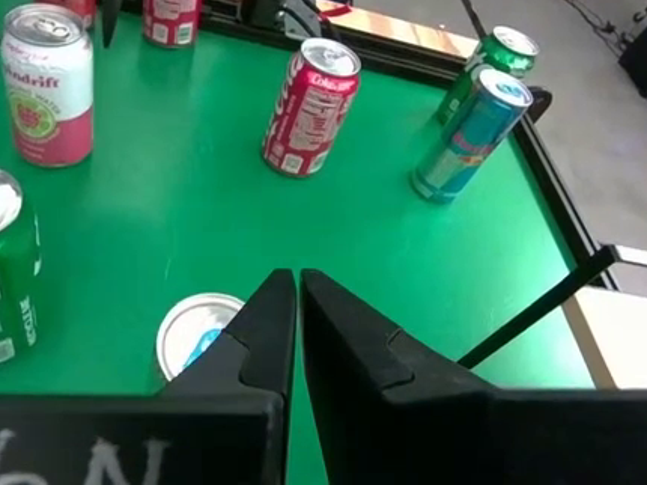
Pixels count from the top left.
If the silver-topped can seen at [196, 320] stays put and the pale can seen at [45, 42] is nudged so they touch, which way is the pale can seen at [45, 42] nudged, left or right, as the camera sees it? right
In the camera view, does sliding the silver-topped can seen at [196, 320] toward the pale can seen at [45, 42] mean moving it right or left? left
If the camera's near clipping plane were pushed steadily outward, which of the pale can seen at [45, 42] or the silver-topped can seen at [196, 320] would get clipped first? the silver-topped can
